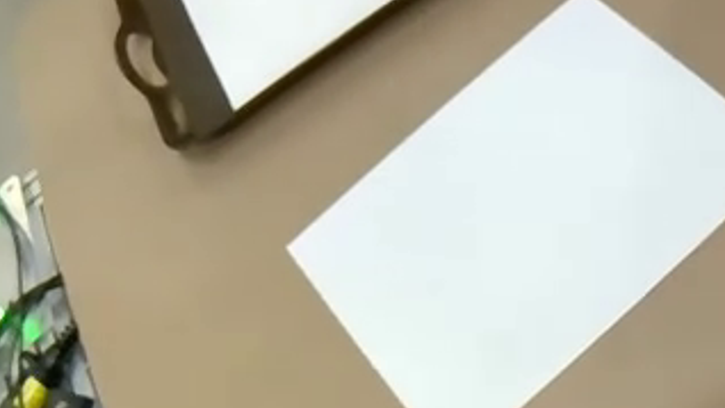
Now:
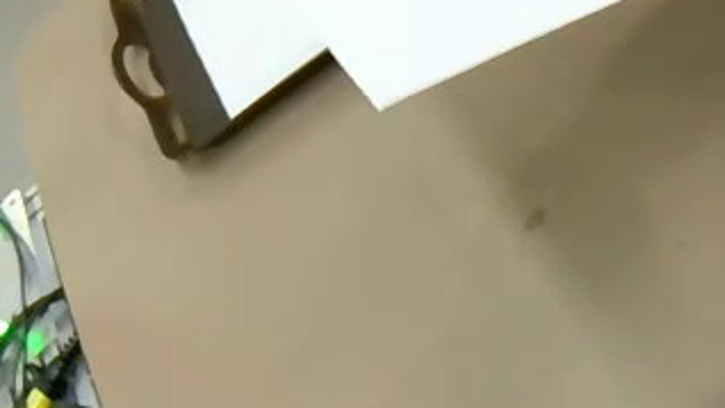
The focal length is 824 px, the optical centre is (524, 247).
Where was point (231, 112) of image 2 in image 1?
[235, 103]
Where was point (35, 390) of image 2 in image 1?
[31, 378]
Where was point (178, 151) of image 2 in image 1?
[180, 141]
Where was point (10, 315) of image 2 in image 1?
[6, 302]
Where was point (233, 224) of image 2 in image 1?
[236, 216]
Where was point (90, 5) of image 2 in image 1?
out of view
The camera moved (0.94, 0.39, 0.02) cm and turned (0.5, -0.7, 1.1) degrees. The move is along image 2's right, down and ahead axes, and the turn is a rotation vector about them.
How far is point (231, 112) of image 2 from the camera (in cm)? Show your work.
Match in image 1: (235, 103)
Lens distortion: too large to triangulate
Depth ~ 64.5 cm
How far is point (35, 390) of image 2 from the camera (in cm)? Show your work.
Match in image 1: (31, 378)
Lens distortion: too large to triangulate
Depth ~ 75.4 cm
